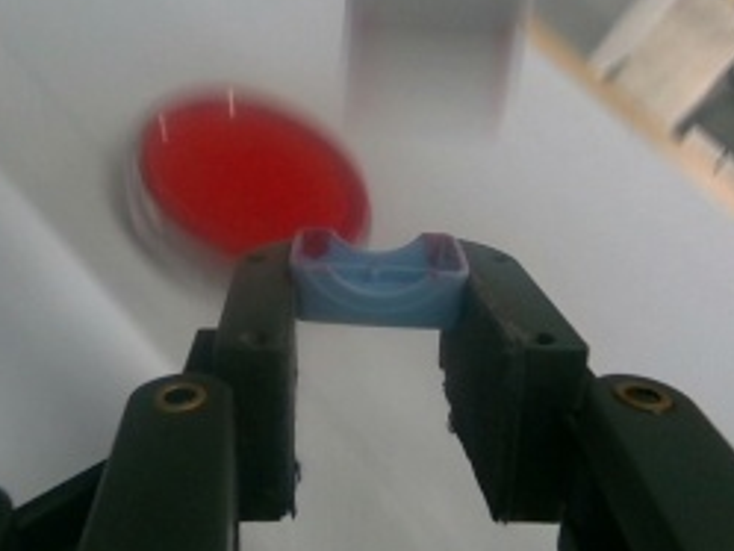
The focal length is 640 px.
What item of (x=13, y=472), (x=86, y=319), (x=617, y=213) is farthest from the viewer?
(x=617, y=213)

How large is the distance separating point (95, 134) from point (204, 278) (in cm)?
6.2

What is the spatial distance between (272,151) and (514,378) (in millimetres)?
154

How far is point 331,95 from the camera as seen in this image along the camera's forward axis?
0.269 metres

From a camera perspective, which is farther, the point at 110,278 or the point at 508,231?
the point at 508,231

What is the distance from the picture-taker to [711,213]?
0.362m

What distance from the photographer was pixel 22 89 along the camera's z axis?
0.194m

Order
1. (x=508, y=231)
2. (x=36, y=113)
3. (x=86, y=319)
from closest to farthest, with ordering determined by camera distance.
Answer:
(x=86, y=319), (x=36, y=113), (x=508, y=231)

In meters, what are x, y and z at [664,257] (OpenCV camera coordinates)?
(0.138, -0.009, 0.311)

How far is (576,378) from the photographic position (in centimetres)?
7.2

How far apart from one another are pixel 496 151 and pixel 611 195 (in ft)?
0.218

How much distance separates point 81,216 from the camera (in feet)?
0.577

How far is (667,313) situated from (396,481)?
0.167 metres

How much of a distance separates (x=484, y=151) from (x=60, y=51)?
182mm

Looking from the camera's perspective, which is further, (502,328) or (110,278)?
(110,278)

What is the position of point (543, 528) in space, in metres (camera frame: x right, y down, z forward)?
(0.049, 0.071, 0.186)

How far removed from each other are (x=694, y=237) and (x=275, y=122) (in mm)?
232

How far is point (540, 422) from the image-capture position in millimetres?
72

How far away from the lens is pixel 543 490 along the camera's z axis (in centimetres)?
7.3

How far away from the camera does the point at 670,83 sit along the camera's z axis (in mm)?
2469

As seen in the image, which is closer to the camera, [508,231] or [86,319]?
[86,319]

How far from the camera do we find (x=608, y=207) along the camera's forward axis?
0.316 meters

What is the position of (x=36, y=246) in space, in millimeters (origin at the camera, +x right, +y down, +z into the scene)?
(-82, -7, 153)
